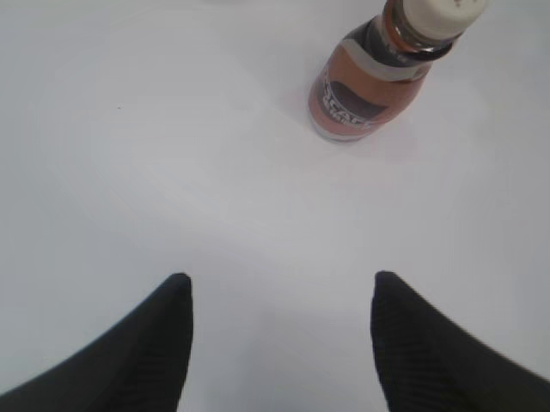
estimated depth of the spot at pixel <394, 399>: 10.3 centimeters.
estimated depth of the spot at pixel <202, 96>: 31.0 centimeters.
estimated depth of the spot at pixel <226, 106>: 31.1 centimeters.
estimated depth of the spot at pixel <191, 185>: 30.1 centimeters.
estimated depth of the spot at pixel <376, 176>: 32.2 centimeters.
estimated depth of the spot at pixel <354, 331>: 30.6 centimeters.
